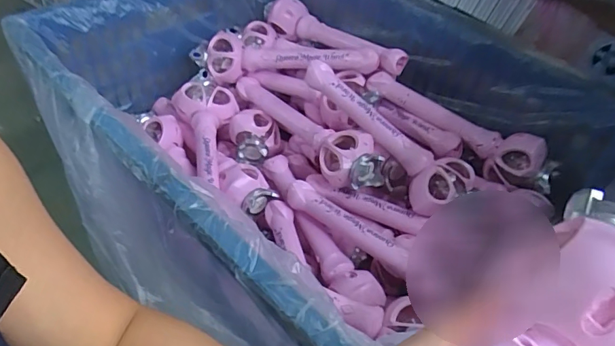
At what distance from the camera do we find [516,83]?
0.78 m

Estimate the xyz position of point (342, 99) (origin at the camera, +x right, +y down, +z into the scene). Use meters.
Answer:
(0.058, -0.124, 0.772)

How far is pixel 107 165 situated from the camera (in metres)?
0.52

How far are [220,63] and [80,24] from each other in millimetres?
256

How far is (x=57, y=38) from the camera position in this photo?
0.72m

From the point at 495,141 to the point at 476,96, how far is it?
9.9 centimetres

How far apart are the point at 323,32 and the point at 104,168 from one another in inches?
22.16

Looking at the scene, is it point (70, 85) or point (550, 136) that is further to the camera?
point (550, 136)

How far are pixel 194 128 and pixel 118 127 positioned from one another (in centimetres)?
31.8

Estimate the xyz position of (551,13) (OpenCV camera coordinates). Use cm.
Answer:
(40.3, -26.4, 77.0)

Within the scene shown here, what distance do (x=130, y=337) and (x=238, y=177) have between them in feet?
1.57

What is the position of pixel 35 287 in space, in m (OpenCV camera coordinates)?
(-0.144, 0.060, 0.232)

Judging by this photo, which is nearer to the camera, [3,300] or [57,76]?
[3,300]

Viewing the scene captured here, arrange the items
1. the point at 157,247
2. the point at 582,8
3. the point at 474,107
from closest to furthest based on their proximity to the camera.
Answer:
1. the point at 157,247
2. the point at 582,8
3. the point at 474,107

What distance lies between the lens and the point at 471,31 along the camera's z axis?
2.624 feet

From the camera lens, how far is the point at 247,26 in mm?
952

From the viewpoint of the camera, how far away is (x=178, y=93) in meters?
0.83

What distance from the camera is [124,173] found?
0.50m

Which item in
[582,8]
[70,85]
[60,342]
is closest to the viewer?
[60,342]

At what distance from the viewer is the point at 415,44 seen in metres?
0.88

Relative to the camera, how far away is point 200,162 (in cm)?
78.4

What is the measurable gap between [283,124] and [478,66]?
360 millimetres

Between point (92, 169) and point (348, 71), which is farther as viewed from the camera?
point (348, 71)
